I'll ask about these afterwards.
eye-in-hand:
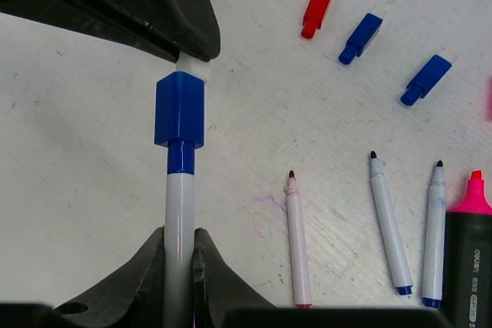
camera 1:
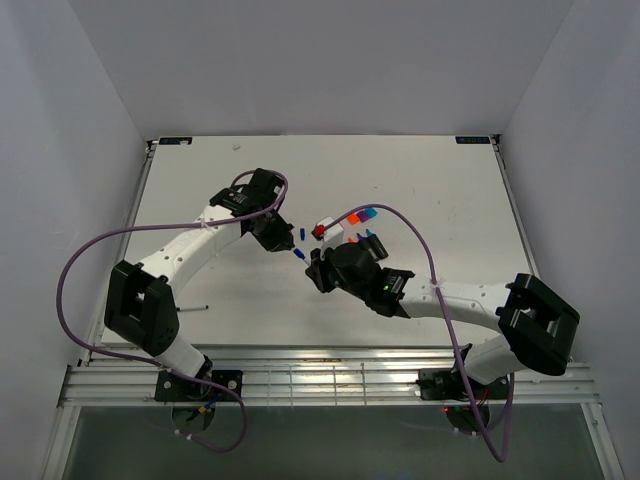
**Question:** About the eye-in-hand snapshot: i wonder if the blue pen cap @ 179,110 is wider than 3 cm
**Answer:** nope

